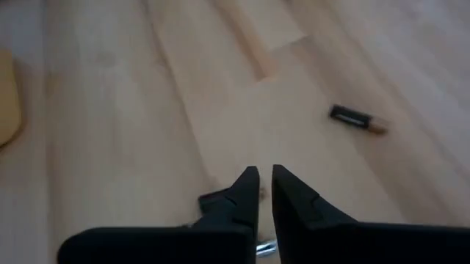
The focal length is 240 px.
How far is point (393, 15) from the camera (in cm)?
21.8
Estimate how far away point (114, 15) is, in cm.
29.0
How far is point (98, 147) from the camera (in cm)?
21.9
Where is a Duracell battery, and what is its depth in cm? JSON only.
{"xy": [369, 123], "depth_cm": 18.1}
